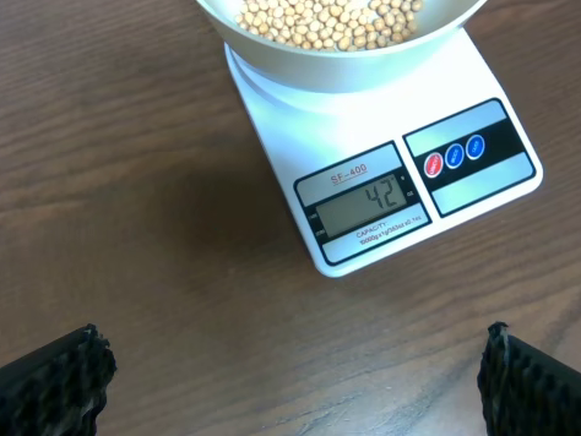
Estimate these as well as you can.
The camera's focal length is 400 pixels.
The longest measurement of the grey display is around 0.051 m.
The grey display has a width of 0.020 m.
